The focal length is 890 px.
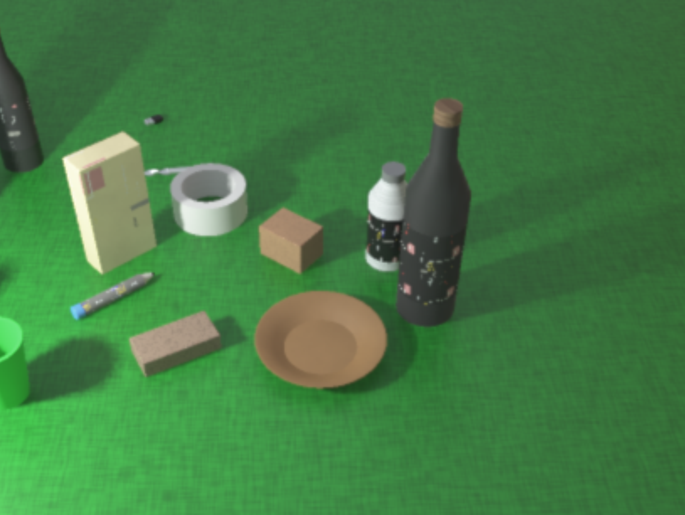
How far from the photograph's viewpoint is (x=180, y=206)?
1232 millimetres

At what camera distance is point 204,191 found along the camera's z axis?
51.59 inches

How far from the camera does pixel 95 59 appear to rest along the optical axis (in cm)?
160.4

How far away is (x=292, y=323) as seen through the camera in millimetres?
1119

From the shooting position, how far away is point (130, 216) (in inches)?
46.06

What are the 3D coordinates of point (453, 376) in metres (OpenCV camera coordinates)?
(0.133, 0.143, 1.069)

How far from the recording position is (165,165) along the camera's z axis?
54.03 inches

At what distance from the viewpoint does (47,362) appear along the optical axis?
1.072m

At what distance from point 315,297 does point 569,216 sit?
413mm

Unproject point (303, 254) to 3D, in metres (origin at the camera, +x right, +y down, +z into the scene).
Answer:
(-0.051, -0.003, 1.182)

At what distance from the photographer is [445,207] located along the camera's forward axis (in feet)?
3.292

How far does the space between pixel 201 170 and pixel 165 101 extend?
276mm

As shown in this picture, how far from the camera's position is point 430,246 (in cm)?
104.0

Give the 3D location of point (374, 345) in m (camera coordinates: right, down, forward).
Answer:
(0.039, 0.107, 1.083)
